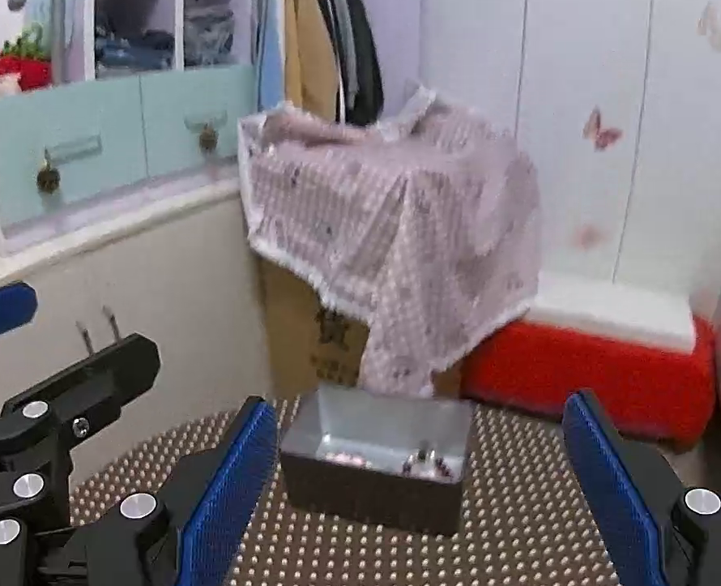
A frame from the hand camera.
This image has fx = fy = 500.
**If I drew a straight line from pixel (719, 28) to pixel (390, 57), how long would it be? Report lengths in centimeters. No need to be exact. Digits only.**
107

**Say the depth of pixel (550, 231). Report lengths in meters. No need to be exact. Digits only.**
1.57

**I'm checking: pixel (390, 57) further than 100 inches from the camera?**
No

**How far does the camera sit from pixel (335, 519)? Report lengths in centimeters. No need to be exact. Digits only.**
38

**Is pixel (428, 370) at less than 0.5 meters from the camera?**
No

